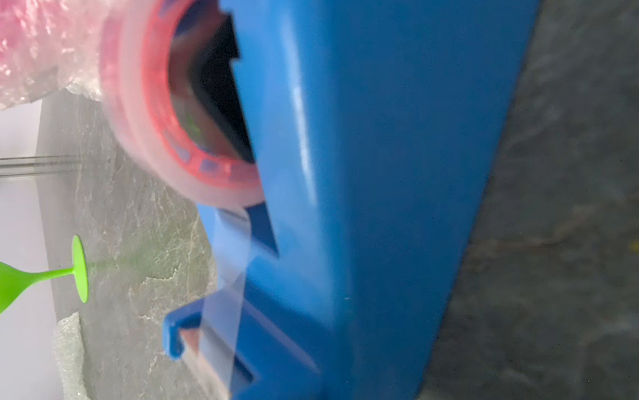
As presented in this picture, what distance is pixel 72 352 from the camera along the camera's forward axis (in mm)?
442

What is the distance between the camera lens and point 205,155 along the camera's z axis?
0.194ft

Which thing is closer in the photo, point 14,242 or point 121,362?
point 121,362

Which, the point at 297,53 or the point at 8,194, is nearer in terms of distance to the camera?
the point at 297,53

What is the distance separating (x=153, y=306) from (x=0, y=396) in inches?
25.95

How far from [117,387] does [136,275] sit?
5.79 inches

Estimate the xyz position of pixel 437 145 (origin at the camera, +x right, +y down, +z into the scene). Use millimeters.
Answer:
(18, -8, 65)

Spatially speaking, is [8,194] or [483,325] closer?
[483,325]

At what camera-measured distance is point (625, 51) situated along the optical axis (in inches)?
2.57

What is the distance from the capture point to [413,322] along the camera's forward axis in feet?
0.258

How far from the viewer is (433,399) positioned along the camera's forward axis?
0.091 metres

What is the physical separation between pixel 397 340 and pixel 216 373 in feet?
0.119

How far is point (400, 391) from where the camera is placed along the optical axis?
0.086m

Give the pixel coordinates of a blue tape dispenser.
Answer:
(365,171)

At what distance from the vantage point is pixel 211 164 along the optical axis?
60mm

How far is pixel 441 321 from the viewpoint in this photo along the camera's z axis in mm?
86

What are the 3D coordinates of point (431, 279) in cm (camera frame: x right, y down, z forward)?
(2.0, 1.4, 7.7)

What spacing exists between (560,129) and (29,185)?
92.3 cm
